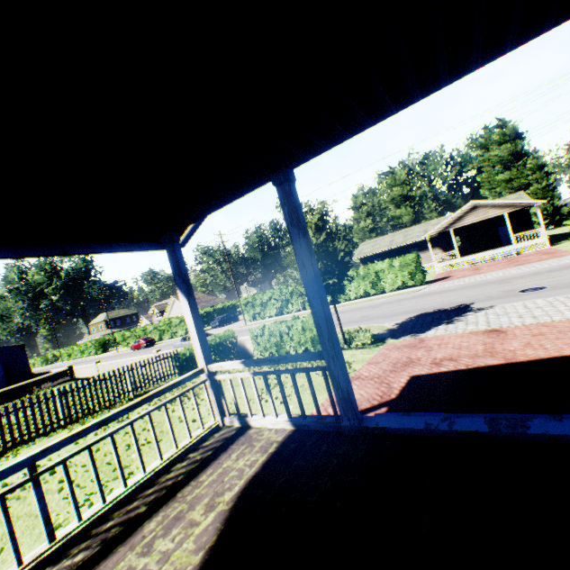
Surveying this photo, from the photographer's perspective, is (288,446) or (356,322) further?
(356,322)

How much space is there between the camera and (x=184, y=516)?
306cm

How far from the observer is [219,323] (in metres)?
43.1

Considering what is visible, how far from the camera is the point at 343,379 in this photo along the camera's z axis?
3.66 m

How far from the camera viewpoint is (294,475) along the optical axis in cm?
321

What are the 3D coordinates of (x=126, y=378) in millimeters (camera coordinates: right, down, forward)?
(-6444, 3807, 11725)

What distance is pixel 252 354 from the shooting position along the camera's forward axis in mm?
16493

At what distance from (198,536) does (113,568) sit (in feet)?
2.56

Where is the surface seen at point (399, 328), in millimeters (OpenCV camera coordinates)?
(5484, 2075, 13824)

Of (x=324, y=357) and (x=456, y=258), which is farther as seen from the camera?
(x=456, y=258)

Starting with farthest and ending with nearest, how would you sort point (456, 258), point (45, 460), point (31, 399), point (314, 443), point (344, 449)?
point (456, 258), point (31, 399), point (45, 460), point (314, 443), point (344, 449)

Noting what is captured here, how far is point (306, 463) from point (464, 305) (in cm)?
1450

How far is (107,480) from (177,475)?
2939mm

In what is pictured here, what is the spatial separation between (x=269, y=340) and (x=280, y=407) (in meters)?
8.50

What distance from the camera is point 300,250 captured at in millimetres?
3704

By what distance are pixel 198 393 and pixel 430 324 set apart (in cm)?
1014

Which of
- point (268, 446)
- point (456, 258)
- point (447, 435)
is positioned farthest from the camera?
point (456, 258)

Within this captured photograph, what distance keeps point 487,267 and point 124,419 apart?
1174 inches

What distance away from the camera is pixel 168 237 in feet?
16.4

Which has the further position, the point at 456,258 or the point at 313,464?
the point at 456,258

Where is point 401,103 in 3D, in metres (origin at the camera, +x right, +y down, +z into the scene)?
(1.15, -1.81, 2.86)

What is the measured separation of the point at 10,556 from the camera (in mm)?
4293

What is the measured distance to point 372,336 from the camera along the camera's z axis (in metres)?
12.4
